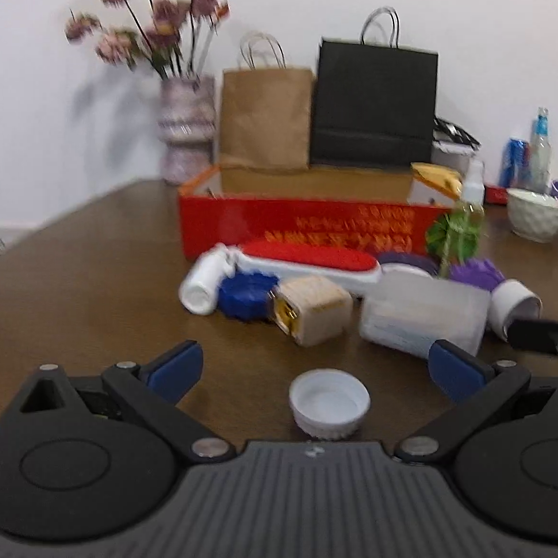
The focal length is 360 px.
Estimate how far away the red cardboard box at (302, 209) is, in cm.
37.6
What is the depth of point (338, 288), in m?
0.26
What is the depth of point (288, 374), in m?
0.21
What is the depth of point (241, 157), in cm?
76.1
